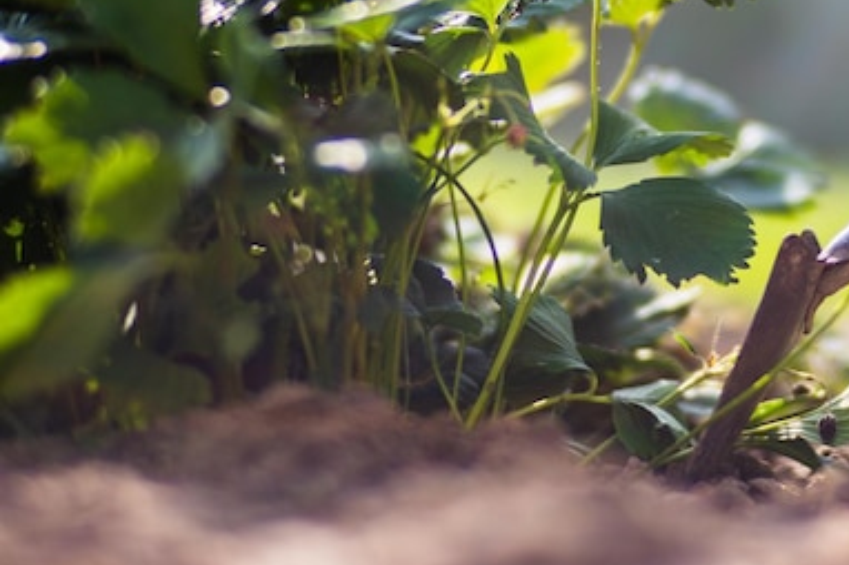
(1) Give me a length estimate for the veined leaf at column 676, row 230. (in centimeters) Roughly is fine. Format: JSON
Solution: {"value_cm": 7}
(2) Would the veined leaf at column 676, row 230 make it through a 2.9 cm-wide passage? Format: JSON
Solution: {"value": false}
